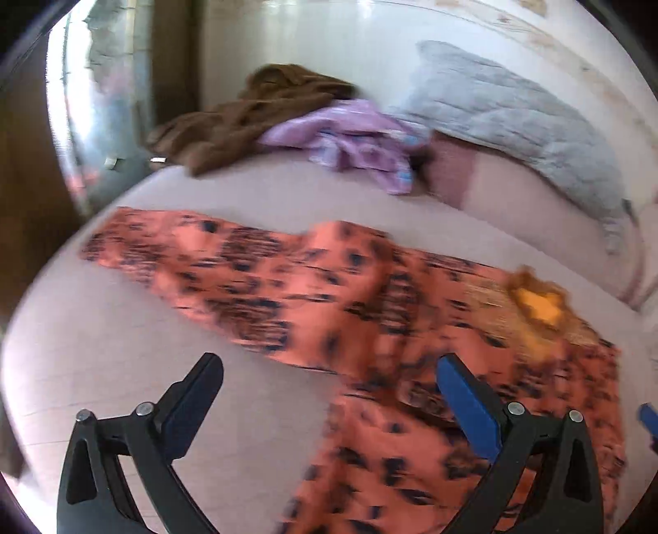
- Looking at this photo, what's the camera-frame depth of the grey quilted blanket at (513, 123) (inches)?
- Depth: 11.4 in.
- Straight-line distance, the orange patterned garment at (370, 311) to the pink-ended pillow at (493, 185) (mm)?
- Best guess: 422 mm.
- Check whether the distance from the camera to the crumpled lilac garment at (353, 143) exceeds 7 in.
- Yes.
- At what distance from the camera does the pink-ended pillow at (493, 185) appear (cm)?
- The camera is 40.6 cm from the pink-ended pillow at (493, 185).
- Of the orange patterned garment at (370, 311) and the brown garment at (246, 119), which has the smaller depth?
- Should be the orange patterned garment.
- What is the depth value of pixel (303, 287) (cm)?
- Depth: 22.5 cm.
